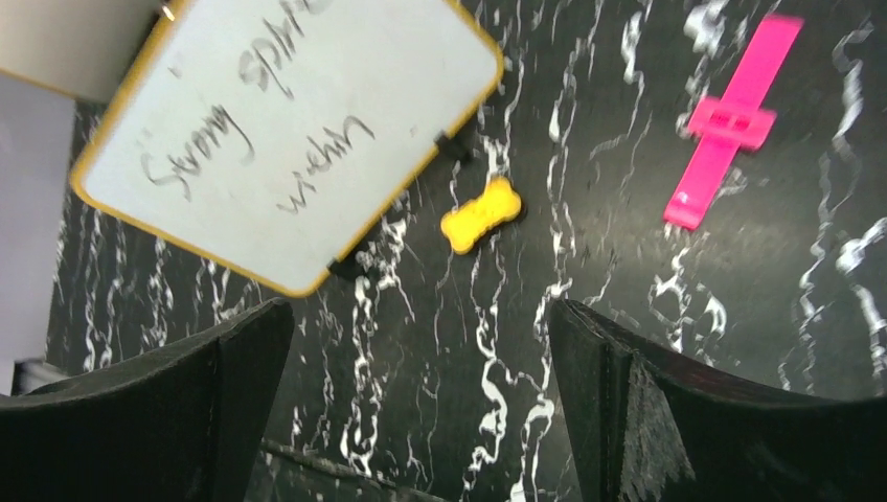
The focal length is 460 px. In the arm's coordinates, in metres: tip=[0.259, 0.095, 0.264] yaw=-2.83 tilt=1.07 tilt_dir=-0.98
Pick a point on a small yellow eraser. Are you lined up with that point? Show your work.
Small yellow eraser: at (491, 209)
Spot straight below the gripper: (562, 311)
Gap right in the picture ~ -0.051 m
Gap up in the picture ~ 0.085 m
Picture right, in the arm's axes = (cos(yaw), sin(yaw)) = (cos(-2.83), sin(-2.83)) = (-0.952, -0.307)
Picture up, in the arm's axes = (-sin(yaw), cos(yaw)) = (0.307, -0.952)
Move = gap right * picture right + gap up * picture up = -0.051 * (-0.952, -0.307) + 0.085 * (0.307, -0.952) = (0.075, -0.065) m
Target = tip + move = (0.259, 0.095) + (0.075, -0.065) = (0.334, 0.030) m
Distance to move = sqrt(0.075**2 + (-0.065)**2) = 0.099 m
Lined up (within 0.02 m)? 0.099 >= 0.02, so no
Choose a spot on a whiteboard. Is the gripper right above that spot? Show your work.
Whiteboard: at (288, 101)
Spot straight below the gripper: (562, 311)
Gap right in the picture ~ -0.175 m
Gap up in the picture ~ 0.159 m
Picture right, in the arm's axes = (cos(yaw), sin(yaw)) = (cos(-2.83), sin(-2.83)) = (-0.952, -0.307)
Picture up, in the arm's axes = (-sin(yaw), cos(yaw)) = (0.307, -0.952)
Move = gap right * picture right + gap up * picture up = -0.175 * (-0.952, -0.307) + 0.159 * (0.307, -0.952) = (0.215, -0.098) m
Target = tip + move = (0.259, 0.095) + (0.215, -0.098) = (0.474, -0.003) m
Distance to move = sqrt(0.215**2 + (-0.098)**2) = 0.236 m
Lined up (within 0.02 m)? 0.236 >= 0.02, so no
